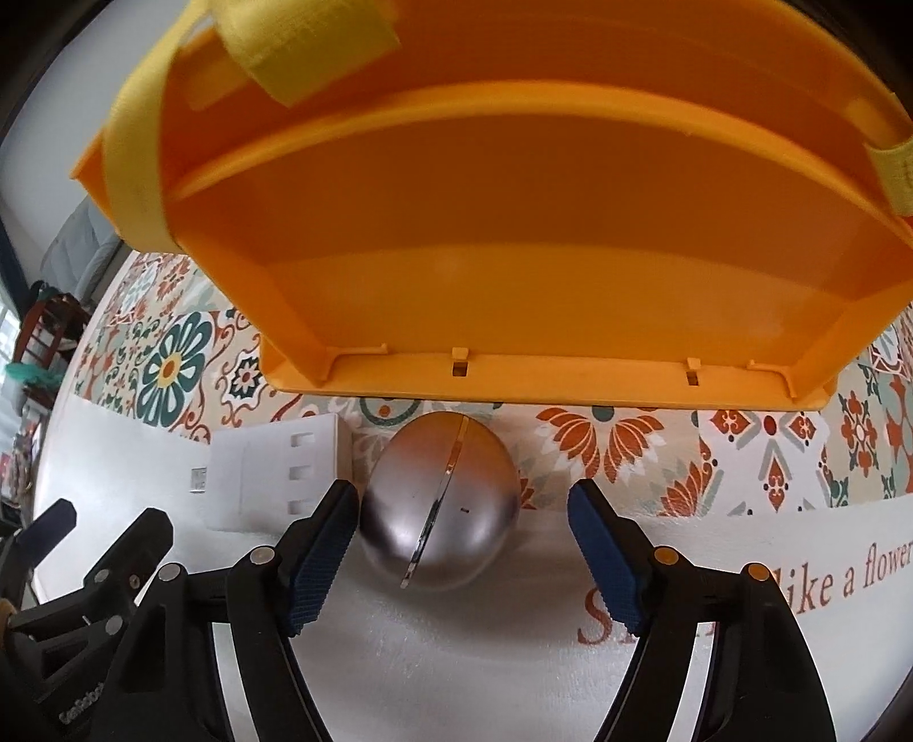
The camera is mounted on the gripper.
- Find the true width of the silver metal ball.
- Approximately 49 millimetres.
- How much distance lies between the orange bin at (585,202) and the silver metal ball at (442,495), point to point?
- I get 89 millimetres.
